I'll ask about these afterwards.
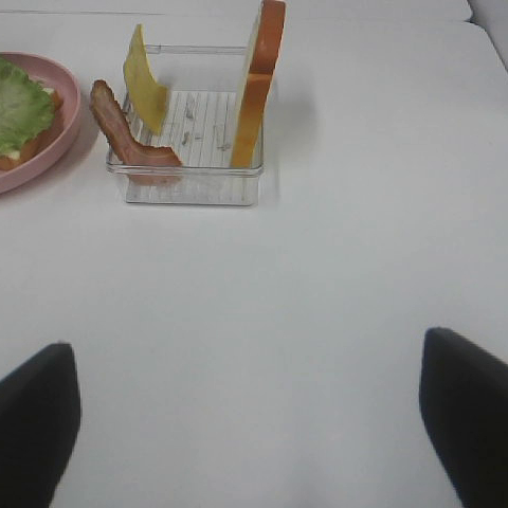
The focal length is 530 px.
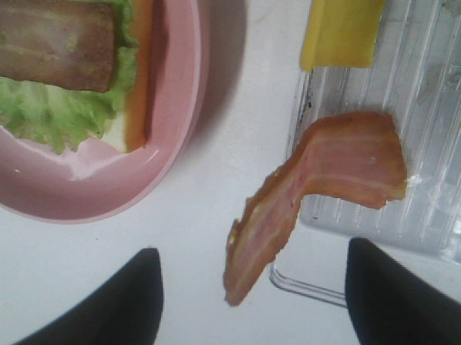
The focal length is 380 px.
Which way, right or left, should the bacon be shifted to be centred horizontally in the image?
left
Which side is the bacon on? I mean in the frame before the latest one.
left
